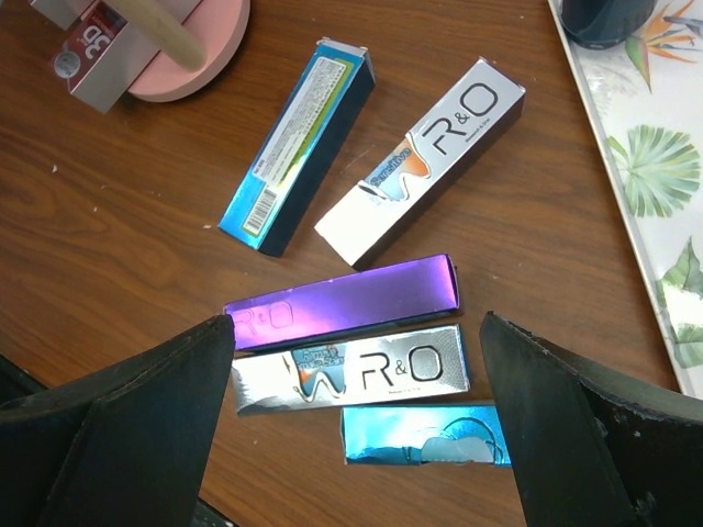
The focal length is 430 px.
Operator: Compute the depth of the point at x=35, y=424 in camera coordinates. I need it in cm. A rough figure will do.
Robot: 6
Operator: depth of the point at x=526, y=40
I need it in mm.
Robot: 362
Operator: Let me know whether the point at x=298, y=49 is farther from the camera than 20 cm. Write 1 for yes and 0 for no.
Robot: 1
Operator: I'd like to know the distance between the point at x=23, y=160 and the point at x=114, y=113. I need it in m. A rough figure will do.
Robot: 0.14
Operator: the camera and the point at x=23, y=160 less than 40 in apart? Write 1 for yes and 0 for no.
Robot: 1
